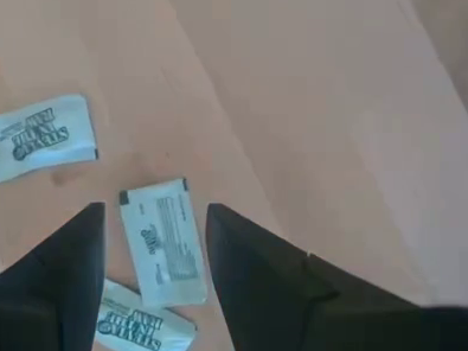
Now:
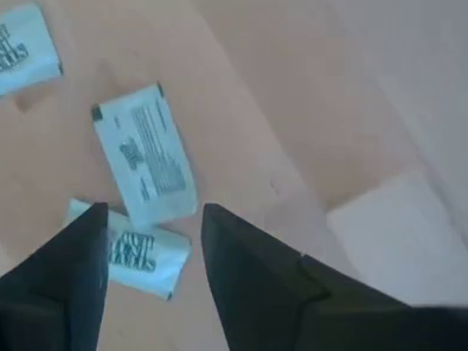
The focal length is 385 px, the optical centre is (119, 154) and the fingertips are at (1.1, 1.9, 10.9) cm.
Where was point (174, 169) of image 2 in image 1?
[189, 259]
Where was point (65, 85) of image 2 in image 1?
[98, 169]
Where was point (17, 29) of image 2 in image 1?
[62, 113]
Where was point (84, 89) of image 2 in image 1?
[115, 175]
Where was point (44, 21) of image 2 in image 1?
[87, 111]
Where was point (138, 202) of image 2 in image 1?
[151, 284]
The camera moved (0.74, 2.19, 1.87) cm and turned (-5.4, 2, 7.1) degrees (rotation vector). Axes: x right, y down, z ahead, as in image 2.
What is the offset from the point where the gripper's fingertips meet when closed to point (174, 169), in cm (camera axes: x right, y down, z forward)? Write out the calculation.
Same point in image 1: (189, 259)
Lens distortion: small
With the camera's turn undone = (189, 259) rotated by (5.4, -2, -7.1) degrees = (184, 212)
Parallax in y = 212 − 169 = 43 px
Pixels from centre = 212 − 154 = 58 px
Depth = (focal length × move down − pixels from centre × move ahead) / parallax = (385 × 2.19 − 58 × 1.87) / 43 = (843.15 − 108.46) / 43 = 734.69 / 43 = 17.1 cm
Right of the camera = (x − centre x) × depth / focal length = (174 − 119) × 17.1 / 385 = 2.4 cm
Down from the camera = (y − centre y) × depth / focal length = (169 − 154) × 17.1 / 385 = 0.7 cm
From the fingertips = (right, down, depth) − fingertips = (2.4, 0.7, 17.1) − (1.1, 1.9, 10.9) = (1.3, -1.2, 6.2) cm
Would the fingertips close on that exact spot? no
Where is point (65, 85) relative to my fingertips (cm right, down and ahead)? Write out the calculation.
Same point in image 1: (98, 169)
Lens distortion: small
With the camera's turn undone = (98, 169) rotated by (5.4, -2, -7.1) degrees = (84, 136)
Parallax in y = 136 − 85 = 51 px
Pixels from centre = 136 − 154 = -18 px
Depth = (focal length × move down − pixels from centre × move ahead) / parallax = (385 × 2.19 − (-18) × 1.87) / 51 = (843.15 − (-33.66)) / 51 = 876.81 / 51 = 17.2 cm
Right of the camera = (x − centre x) × depth / focal length = (65 − 119) × 17.2 / 385 = -2.4 cm
Down from the camera = (y − centre y) × depth / focal length = (85 − 154) × 17.2 / 385 = -3.1 cm
From the fingertips = (right, down, depth) − fingertips = (-2.4, -3.1, 17.2) − (1.1, 1.9, 10.9) = (-3.5, -5.0, 6.3) cm
Would the fingertips close on that exact spot? no
